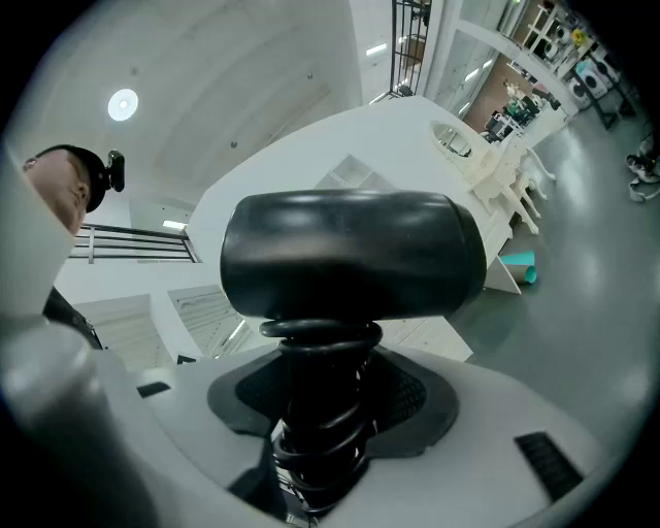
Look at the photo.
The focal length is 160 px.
depth from camera for point <219, 162>
Use metres.
Answer:
3.28 m.
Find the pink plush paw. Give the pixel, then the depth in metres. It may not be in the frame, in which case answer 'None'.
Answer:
None
Point to the hair dryer, then give the depth in metres. It may not be in the frame, in which case answer 'None'.
Answer:
<350, 252>, 0.06 m
Point <448, 175> is how far from the camera? Use metres.
Answer:
1.34 m.
